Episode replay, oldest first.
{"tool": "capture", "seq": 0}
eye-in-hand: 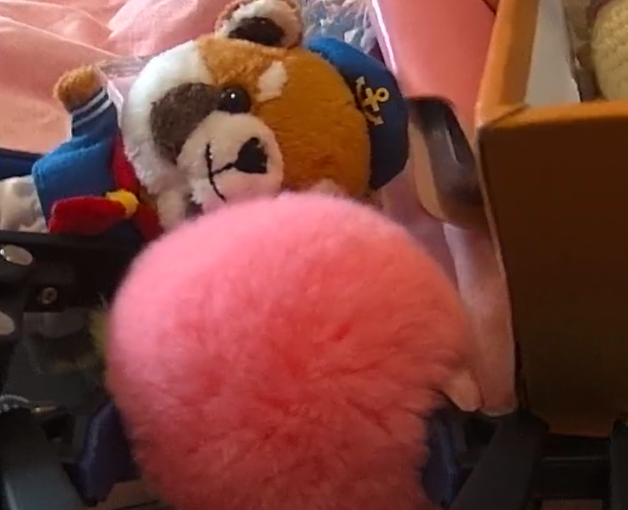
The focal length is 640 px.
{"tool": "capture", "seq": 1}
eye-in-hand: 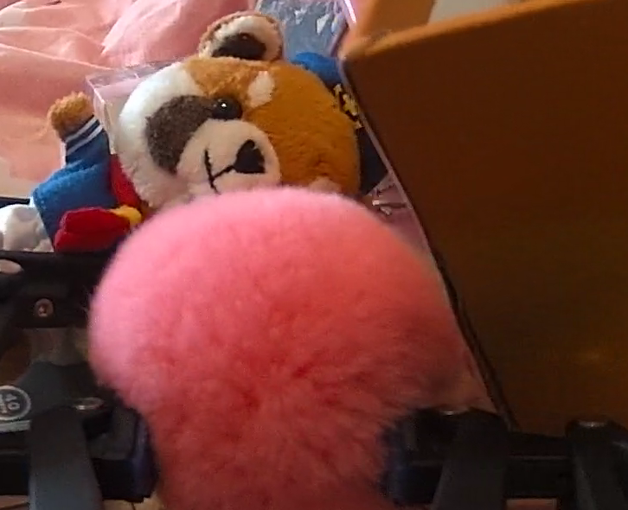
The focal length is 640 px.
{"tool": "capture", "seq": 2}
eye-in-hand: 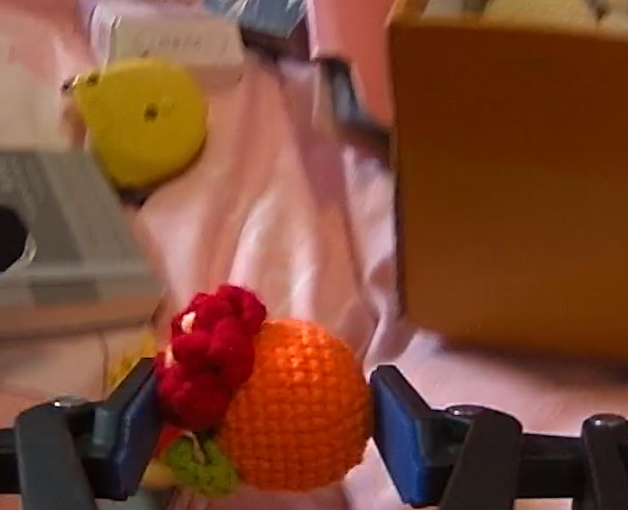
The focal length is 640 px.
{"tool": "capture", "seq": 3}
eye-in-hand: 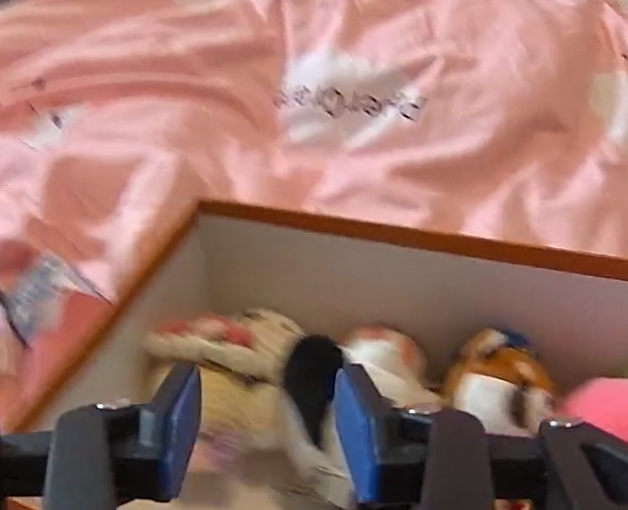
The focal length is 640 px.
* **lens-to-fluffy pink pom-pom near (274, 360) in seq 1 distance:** 10 cm
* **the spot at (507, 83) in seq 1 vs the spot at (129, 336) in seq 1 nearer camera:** the spot at (507, 83) in seq 1
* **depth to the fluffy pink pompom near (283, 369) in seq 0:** 10 cm
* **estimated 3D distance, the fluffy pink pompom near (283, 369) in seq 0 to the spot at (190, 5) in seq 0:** 27 cm
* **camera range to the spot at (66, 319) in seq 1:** 14 cm
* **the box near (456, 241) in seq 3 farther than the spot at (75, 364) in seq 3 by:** 5 cm
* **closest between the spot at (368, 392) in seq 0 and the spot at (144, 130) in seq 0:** the spot at (368, 392) in seq 0
